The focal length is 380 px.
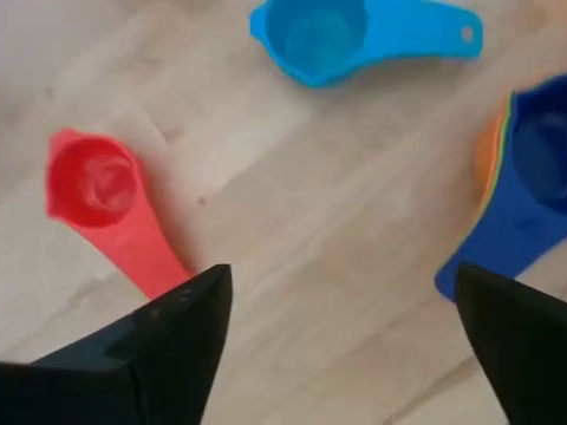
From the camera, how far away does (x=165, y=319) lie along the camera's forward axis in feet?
0.237

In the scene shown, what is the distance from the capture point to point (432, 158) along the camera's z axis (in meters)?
0.247

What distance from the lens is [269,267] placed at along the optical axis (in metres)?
0.260

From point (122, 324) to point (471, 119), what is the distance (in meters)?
0.246

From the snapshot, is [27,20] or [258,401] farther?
[27,20]

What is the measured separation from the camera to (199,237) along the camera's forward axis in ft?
0.881

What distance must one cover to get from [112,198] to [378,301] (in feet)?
0.623

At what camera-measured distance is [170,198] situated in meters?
0.273

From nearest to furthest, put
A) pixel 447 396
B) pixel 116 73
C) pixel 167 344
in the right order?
pixel 167 344 → pixel 447 396 → pixel 116 73

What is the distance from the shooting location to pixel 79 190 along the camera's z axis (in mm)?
262

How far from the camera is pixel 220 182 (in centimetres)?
26.8

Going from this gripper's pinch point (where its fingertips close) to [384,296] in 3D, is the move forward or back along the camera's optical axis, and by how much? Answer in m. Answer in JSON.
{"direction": "forward", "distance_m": 0.140}

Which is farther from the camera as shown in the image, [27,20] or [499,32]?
[27,20]

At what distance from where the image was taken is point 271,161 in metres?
0.263

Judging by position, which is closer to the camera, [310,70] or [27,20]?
[310,70]

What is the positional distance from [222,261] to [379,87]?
6.25 inches

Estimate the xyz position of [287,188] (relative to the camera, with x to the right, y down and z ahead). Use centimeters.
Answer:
(0.3, -1.6, 26.1)

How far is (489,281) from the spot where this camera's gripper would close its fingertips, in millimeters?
38

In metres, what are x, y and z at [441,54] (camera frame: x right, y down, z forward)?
(0.094, -0.094, 0.222)

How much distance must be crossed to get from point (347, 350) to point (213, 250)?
0.369 ft

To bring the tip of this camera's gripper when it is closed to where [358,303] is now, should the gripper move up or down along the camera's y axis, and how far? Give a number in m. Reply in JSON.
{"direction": "down", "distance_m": 0.041}

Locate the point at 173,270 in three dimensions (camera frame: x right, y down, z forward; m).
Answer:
(-0.071, 0.038, 0.252)

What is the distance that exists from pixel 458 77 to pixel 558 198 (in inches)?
3.92

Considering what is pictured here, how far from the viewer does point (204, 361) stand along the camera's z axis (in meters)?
0.084

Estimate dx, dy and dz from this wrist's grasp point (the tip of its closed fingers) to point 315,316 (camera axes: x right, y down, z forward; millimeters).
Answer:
(4, 50, 146)

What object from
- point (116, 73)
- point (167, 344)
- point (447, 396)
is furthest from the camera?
point (116, 73)

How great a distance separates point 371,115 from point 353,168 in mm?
38
